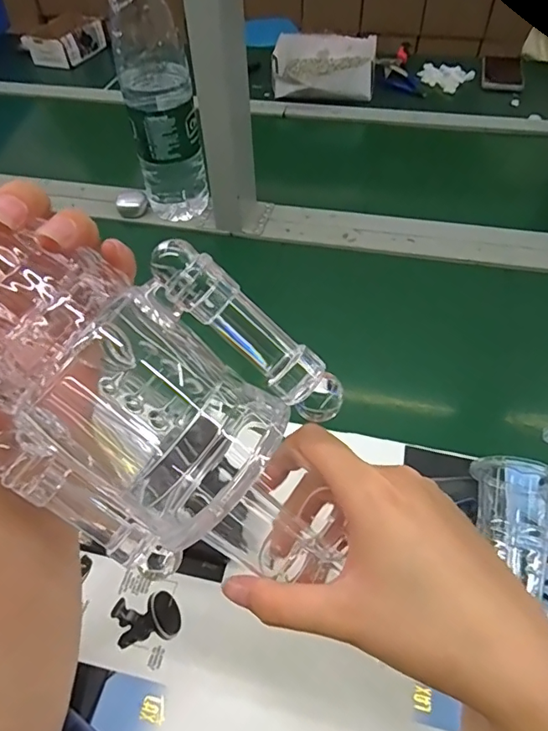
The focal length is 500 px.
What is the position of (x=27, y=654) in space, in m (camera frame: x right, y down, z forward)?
(-0.133, 0.155, 0.268)

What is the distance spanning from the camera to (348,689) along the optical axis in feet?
1.154

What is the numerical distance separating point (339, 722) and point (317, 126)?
0.957 m

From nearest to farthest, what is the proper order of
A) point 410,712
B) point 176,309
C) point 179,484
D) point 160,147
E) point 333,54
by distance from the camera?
point 176,309
point 179,484
point 410,712
point 160,147
point 333,54

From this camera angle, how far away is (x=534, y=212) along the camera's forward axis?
3.068 ft

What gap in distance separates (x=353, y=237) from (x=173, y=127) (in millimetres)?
279

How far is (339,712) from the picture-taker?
346 millimetres

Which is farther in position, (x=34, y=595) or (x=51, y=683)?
(x=51, y=683)

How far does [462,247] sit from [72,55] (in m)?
0.983

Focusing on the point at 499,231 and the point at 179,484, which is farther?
the point at 499,231

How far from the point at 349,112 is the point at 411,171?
16.6 centimetres

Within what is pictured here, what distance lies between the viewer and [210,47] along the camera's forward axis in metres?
0.544

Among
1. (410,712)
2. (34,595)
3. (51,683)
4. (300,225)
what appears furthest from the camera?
(300,225)

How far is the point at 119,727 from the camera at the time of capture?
0.349m

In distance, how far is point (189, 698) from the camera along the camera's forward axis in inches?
14.12

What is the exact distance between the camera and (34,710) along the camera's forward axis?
28.6 cm

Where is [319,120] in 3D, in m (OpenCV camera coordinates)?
(0.089, -0.477, 0.969)

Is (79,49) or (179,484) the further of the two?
(79,49)

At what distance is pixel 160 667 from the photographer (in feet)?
1.215

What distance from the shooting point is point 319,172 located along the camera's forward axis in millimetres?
1032

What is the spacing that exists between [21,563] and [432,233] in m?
0.640

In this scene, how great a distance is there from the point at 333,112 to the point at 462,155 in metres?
0.261

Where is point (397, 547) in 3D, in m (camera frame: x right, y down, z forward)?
(0.048, 0.070, 0.192)
